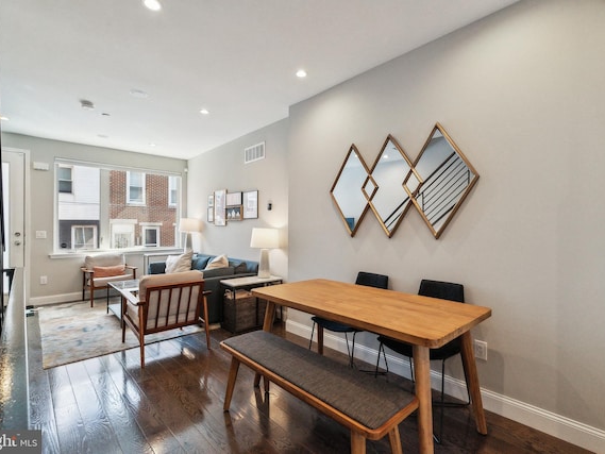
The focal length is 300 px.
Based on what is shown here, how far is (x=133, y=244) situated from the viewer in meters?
6.02

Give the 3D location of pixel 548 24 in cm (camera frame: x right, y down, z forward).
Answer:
(154, -126, 183)

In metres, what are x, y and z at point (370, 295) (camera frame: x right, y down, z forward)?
(0.50, 0.50, 2.16)

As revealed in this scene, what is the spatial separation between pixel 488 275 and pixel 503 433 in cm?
98

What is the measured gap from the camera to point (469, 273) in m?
2.17

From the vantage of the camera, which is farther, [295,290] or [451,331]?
[295,290]

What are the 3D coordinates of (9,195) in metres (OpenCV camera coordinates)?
(-4.54, -0.50, 4.70)

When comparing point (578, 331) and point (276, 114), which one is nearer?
point (578, 331)

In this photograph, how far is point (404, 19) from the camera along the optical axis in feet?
6.96

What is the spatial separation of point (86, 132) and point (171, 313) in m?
3.56

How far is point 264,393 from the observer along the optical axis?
233cm

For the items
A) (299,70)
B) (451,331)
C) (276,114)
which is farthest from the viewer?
(276,114)

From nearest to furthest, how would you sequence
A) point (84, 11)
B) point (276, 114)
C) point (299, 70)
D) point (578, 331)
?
point (578, 331) < point (84, 11) < point (299, 70) < point (276, 114)

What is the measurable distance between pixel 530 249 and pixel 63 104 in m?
4.98

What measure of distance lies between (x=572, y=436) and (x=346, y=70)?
10.4 feet

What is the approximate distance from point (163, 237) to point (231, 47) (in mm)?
4914

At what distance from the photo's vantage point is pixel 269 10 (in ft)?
6.71

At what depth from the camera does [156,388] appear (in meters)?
2.41

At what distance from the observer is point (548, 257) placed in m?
1.84

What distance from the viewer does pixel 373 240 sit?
2789 millimetres

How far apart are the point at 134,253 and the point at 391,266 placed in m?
5.16

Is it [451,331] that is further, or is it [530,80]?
[530,80]

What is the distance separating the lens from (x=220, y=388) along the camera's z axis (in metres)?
2.40
